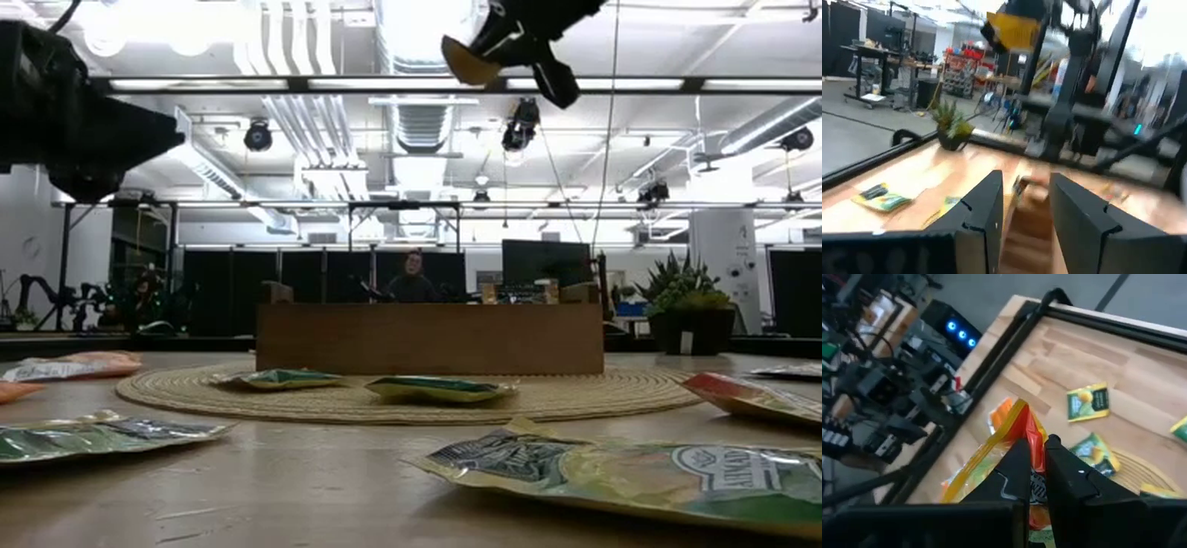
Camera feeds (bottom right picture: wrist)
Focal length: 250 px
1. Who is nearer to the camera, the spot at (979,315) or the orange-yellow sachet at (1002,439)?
orange-yellow sachet at (1002,439)
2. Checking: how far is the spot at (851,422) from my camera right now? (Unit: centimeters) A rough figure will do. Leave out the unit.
161
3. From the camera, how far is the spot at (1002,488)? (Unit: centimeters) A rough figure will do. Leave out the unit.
6
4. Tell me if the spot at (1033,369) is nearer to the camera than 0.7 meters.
Yep
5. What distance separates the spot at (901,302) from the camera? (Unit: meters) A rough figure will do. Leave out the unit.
1.52
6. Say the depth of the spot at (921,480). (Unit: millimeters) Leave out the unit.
664
